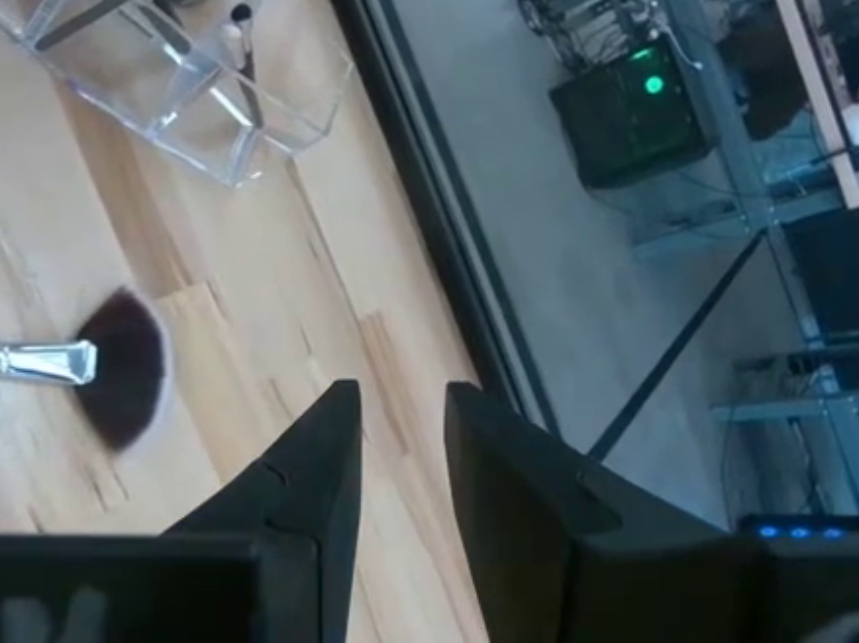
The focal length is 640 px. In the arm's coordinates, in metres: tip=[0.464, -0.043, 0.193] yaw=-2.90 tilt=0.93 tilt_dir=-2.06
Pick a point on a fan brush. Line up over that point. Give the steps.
Fan brush: at (10, 361)
Spot straight below the gripper: (29, 440)
Gap right in the picture: about -0.013 m
Gap up in the picture: about 0.030 m
Picture right, in the arm's axes = (cos(yaw), sin(yaw)) = (cos(-2.90), sin(-2.90)) = (-0.971, -0.239)
Picture up, in the arm's axes = (-sin(yaw), cos(yaw)) = (0.239, -0.971)
Move = gap right * picture right + gap up * picture up = -0.013 * (-0.971, -0.239) + 0.030 * (0.239, -0.971) = (0.020, -0.026) m
New position = tip + move = (0.464, -0.043) + (0.020, -0.026) = (0.484, -0.069) m
Length of the move = sqrt(0.020^2 + (-0.026)^2) = 0.033 m
Lined up before moving (within 0.02 m)? 0.033 >= 0.02, so no
